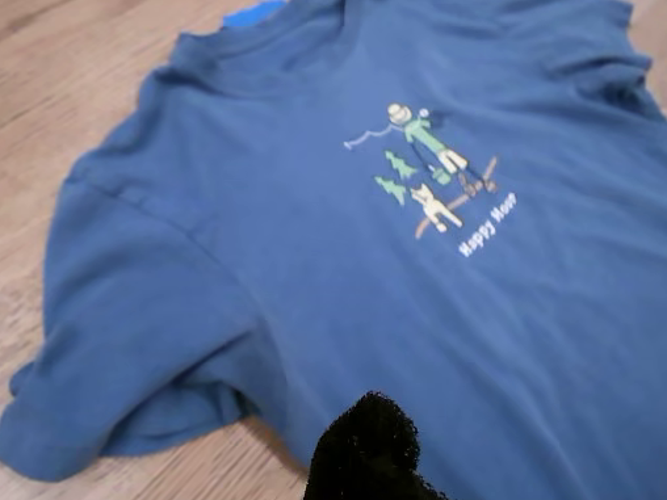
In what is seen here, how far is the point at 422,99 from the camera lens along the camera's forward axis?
1.265 feet

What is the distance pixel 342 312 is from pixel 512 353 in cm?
11.7

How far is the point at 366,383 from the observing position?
0.926 ft

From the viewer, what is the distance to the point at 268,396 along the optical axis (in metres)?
0.257

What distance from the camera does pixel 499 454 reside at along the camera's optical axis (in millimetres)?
283

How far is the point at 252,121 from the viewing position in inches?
13.46

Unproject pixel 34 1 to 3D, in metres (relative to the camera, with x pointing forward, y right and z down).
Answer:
(0.334, -0.225, -0.187)

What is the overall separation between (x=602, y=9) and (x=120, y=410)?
54.9 centimetres

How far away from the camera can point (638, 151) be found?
0.417 metres

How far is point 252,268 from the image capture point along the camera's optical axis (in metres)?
0.295

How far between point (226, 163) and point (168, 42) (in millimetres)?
118

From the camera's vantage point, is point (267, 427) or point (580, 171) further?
point (580, 171)

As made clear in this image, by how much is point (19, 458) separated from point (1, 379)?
1.92 inches

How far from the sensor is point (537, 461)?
0.933ft

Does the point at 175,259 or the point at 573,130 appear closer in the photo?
the point at 175,259

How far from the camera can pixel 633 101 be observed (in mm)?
423

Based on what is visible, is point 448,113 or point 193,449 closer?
point 193,449

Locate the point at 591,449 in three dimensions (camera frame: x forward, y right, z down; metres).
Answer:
(0.295, 0.161, 0.125)

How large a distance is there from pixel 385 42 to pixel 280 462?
340 millimetres

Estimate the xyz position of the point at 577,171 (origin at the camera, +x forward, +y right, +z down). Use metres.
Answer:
(0.390, 0.200, -0.065)
